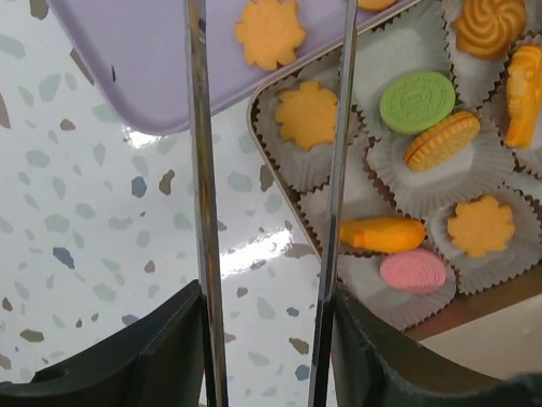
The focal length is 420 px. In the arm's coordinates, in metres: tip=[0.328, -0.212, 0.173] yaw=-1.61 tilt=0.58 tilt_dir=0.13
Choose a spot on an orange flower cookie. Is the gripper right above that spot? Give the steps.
Orange flower cookie: at (268, 30)
Where the gripper would land: (294, 211)
Error right in the image ≈ -0.019 m
Error up in the image ≈ 0.105 m
Image right, in the arm's axes = (cos(yaw), sin(yaw)) = (cos(-1.61), sin(-1.61)) = (-0.039, -0.999)
Image up, in the arm's axes = (-sin(yaw), cos(yaw)) = (0.999, -0.039)
Move = error right * image right + error up * image up = -0.019 * (-0.039, -0.999) + 0.105 * (0.999, -0.039) = (0.106, 0.015) m
Goal = tip + move = (0.328, -0.212) + (0.106, 0.015) = (0.434, -0.197) m
Distance to move = sqrt(0.106^2 + 0.015^2) = 0.107 m
Lined up (within 0.02 m)? 0.107 >= 0.02, so no
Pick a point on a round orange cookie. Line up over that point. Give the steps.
Round orange cookie: at (307, 108)
Where the gripper would land: (294, 211)
Error right in the image ≈ 0.005 m
Error up in the image ≈ 0.059 m
Image right, in the arm's axes = (cos(yaw), sin(yaw)) = (cos(-1.61), sin(-1.61)) = (-0.039, -0.999)
Image up, in the arm's axes = (-sin(yaw), cos(yaw)) = (0.999, -0.039)
Move = error right * image right + error up * image up = 0.005 * (-0.039, -0.999) + 0.059 * (0.999, -0.039) = (0.059, -0.007) m
Goal = tip + move = (0.328, -0.212) + (0.059, -0.007) = (0.387, -0.219) m
Distance to move = sqrt(0.059^2 + (-0.007)^2) = 0.059 m
Already lined up (within 0.02 m)? 0.059 >= 0.02, so no
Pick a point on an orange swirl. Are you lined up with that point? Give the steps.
Orange swirl: at (493, 19)
Where the gripper would land: (294, 211)
Error right in the image ≈ 0.112 m
Error up in the image ≈ 0.111 m
Image right, in the arm's axes = (cos(yaw), sin(yaw)) = (cos(-1.61), sin(-1.61)) = (-0.039, -0.999)
Image up, in the arm's axes = (-sin(yaw), cos(yaw)) = (0.999, -0.039)
Move = error right * image right + error up * image up = 0.112 * (-0.039, -0.999) + 0.111 * (0.999, -0.039) = (0.107, -0.116) m
Goal = tip + move = (0.328, -0.212) + (0.107, -0.116) = (0.435, -0.328) m
Distance to move = sqrt(0.107^2 + (-0.116)^2) = 0.158 m
Lined up (within 0.02 m)? 0.158 >= 0.02, so no
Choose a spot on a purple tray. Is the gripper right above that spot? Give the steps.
Purple tray: at (118, 5)
Where the gripper would land: (294, 211)
Error right in the image ≈ -0.119 m
Error up in the image ≈ 0.122 m
Image right, in the arm's axes = (cos(yaw), sin(yaw)) = (cos(-1.61), sin(-1.61)) = (-0.039, -0.999)
Image up, in the arm's axes = (-sin(yaw), cos(yaw)) = (0.999, -0.039)
Move = error right * image right + error up * image up = -0.119 * (-0.039, -0.999) + 0.122 * (0.999, -0.039) = (0.127, 0.114) m
Goal = tip + move = (0.328, -0.212) + (0.127, 0.114) = (0.455, -0.098) m
Distance to move = sqrt(0.127^2 + 0.114^2) = 0.171 m
Lined up (within 0.02 m)? 0.171 >= 0.02, so no
